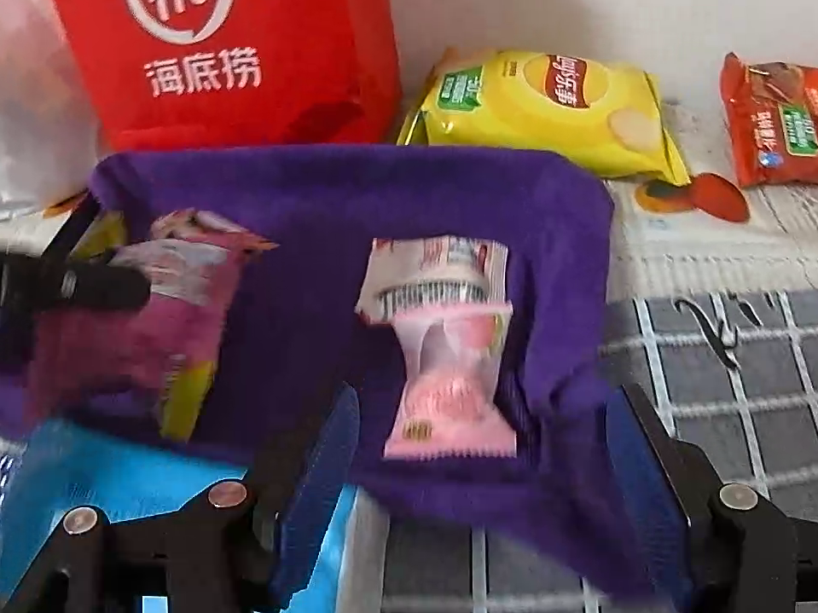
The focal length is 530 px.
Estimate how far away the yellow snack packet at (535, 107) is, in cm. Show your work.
True size ≈ 16.2 cm
Edges: (428, 90), (665, 129)
Apparent size = √((665 − 428)² + (129 − 90)²) = 240 px
Depth = focal length × true size ÷ apparent size = 530 × 16.2 ÷ 240 = 35.8 cm
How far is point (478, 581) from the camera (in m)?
0.18
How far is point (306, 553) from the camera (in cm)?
7.2
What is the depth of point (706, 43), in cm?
39.9
